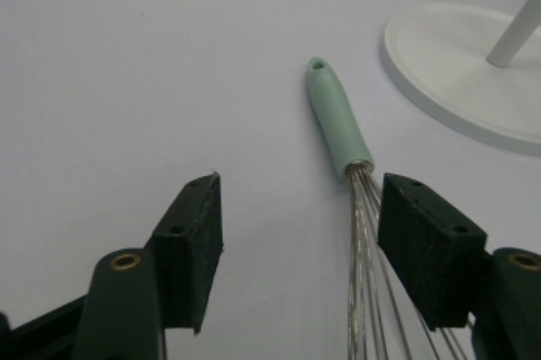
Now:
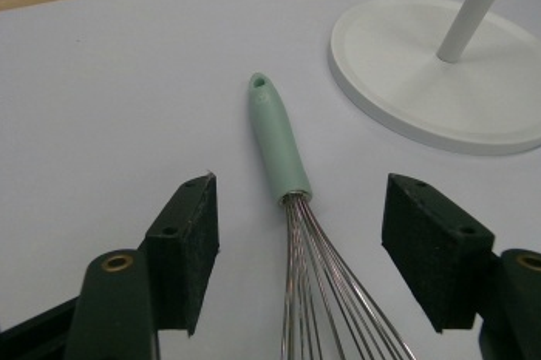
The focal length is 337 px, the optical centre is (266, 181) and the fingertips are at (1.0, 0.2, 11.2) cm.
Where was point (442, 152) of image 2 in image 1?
[490, 147]
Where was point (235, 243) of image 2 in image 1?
[287, 217]
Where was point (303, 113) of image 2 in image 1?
[357, 99]
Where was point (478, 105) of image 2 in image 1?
[527, 108]
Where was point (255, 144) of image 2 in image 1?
[311, 122]
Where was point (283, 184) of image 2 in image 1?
[345, 155]
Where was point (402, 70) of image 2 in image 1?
[453, 69]
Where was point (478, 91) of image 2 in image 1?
[527, 96]
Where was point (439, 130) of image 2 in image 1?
[489, 126]
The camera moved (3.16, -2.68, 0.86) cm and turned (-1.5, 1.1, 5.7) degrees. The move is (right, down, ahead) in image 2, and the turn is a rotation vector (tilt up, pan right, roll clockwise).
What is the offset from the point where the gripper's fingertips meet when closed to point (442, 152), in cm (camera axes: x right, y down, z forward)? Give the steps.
Match in image 1: (490, 147)
Lens distortion: small
Corrected for the turn = (490, 147) rotated by (1.5, -1.1, -5.7) degrees = (477, 117)
Shift in x = 477 − 442 = 35 px
Pixels from centre = 477 − 266 = 211 px
Depth = (focal length × move right − pixels from centre × move ahead) / shift = (337 × 3.16 − 211 × 0.86) / 35 = (1064.92 − 181.46) / 35 = 883.46 / 35 = 25.2 cm
Right of the camera ≈ 13.4 cm
Down from the camera ≈ -2.2 cm
Offset = (right, down, depth) − fingertips = (13.4, -2.2, 25.2) − (1.0, 0.2, 11.2) = (12.4, -2.4, 14.0) cm
Would the fingertips close on that exact spot? no
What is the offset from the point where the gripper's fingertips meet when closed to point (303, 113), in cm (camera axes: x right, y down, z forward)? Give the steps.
Match in image 1: (357, 99)
Lens distortion: small
Corrected for the turn = (357, 99) rotated by (1.5, -1.1, -5.7) degrees = (342, 82)
Shift in x = 342 − 303 = 39 px
Pixels from centre = 342 − 266 = 76 px
Depth = (focal length × move right − pixels from centre × move ahead) / shift = (337 × 3.16 − 76 × 0.86) / 39 = (1064.92 − 65.36) / 39 = 999.56 / 39 = 25.6 cm
Right of the camera = (x − centre x) × depth / focal length = (303 − 266) × 25.6 / 337 = 2.8 cm
Down from the camera = (y − centre y) × depth / focal length = (113 − 181) × 25.6 / 337 = -5.2 cm
Offset = (right, down, depth) − fingertips = (2.8, -5.2, 25.6) − (1.0, 0.2, 11.2) = (1.8, -5.4, 14.4) cm
Would the fingertips close on that exact spot? no
